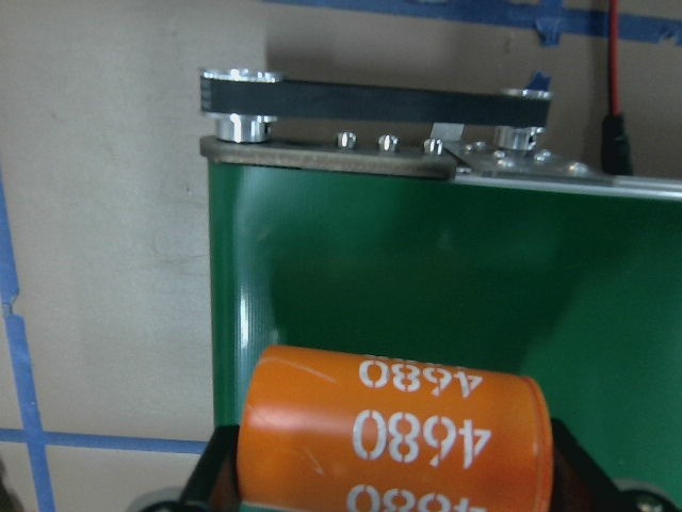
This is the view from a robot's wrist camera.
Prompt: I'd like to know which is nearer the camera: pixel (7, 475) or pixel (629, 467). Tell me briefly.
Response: Pixel (629, 467) is closer to the camera.

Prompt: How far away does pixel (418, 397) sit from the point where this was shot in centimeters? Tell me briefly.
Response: 12.8 centimeters or so.

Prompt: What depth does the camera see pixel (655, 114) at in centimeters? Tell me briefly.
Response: It's roughly 22.2 centimeters from the lens.

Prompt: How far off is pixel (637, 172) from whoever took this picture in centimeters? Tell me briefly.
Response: I'd estimate 23.1 centimeters.

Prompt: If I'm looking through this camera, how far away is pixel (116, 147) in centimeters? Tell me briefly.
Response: About 22.3 centimeters from the camera.

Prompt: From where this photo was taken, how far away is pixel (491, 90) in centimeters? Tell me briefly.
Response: Estimated at 21.6 centimeters.

